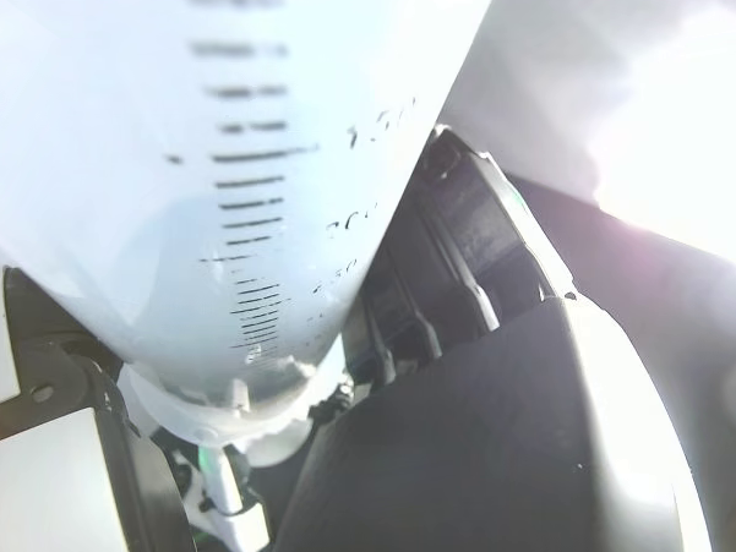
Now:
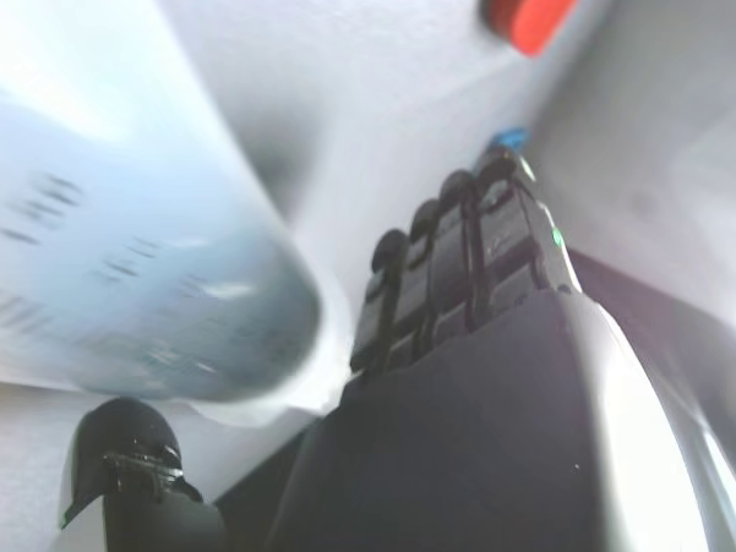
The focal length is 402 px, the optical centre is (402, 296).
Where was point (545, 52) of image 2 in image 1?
out of view
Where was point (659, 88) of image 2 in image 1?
out of view
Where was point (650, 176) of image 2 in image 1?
[489, 65]
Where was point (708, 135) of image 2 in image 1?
[526, 9]
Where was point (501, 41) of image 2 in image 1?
out of view
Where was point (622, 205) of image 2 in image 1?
[475, 101]
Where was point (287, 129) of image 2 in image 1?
out of view
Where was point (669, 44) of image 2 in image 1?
out of view
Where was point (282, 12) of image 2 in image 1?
out of view
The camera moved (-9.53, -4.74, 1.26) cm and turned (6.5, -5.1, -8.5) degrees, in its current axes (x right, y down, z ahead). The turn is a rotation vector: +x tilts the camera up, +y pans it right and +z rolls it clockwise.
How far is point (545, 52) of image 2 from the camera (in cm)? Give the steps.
Same point in image 1: out of view, so can't triangulate
Estimated depth ≈ 26.8 cm
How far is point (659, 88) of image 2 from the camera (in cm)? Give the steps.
Same point in image 1: out of view, so can't triangulate
Estimated depth ≈ 34.6 cm
